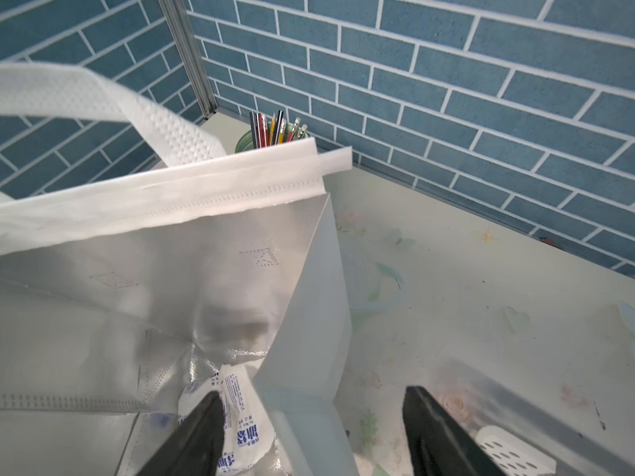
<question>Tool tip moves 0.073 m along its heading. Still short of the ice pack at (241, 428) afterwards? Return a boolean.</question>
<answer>true</answer>
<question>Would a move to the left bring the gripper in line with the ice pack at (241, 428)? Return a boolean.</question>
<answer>true</answer>
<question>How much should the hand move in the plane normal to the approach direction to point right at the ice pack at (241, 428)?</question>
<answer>left 0.079 m and down 0.220 m</answer>
